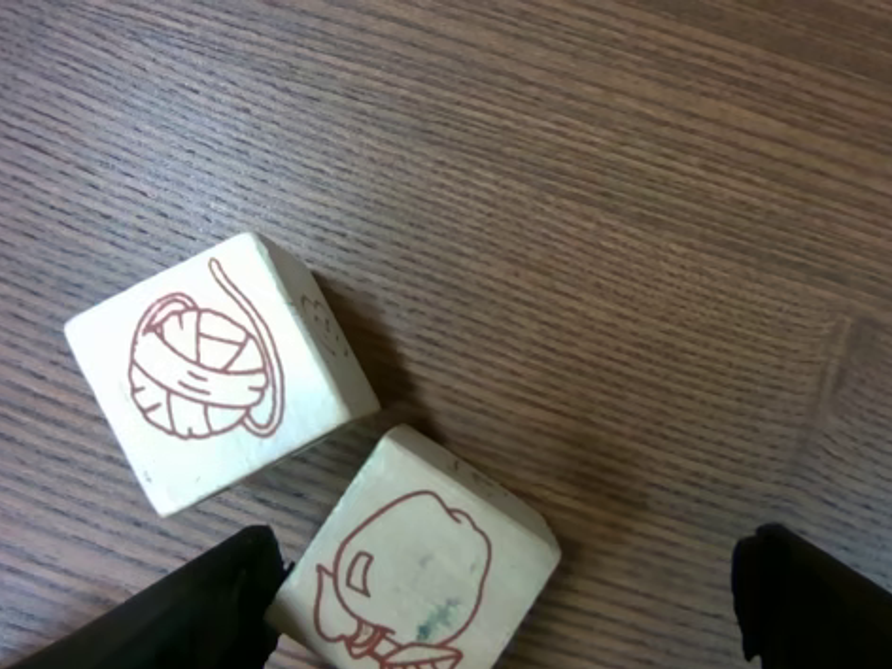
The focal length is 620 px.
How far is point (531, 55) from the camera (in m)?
0.12
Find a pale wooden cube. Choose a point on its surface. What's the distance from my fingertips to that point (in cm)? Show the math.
Where the fingertips would meet: at (512, 558), depth ≈ 9.5 cm
Pale wooden cube: at (222, 369), depth ≈ 8.4 cm
Forward = object depth - fingertip depth = 8.4 - 9.5 = -1.1 cm
Right of the fingertips ≈ -4.0 cm
Down from the fingertips ≈ -3.0 cm
Distance = sqrt(forward^2 + right^2 + down^2) = sqrt((-1.1)^2 + (-4.0)^2 + (-3.0)^2) = 5.1 cm
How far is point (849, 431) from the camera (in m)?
0.12
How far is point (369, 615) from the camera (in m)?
0.08
